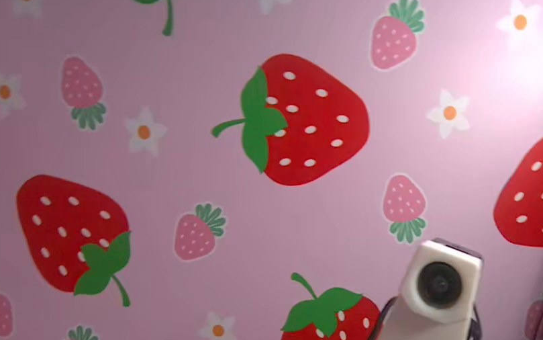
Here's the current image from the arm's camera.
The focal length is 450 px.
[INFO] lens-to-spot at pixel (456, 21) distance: 63.1 centimeters
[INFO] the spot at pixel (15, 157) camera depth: 75.0 centimeters
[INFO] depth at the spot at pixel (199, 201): 69.9 centimeters
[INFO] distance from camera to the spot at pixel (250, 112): 68.4 centimeters
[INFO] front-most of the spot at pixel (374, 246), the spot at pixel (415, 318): the spot at pixel (415, 318)
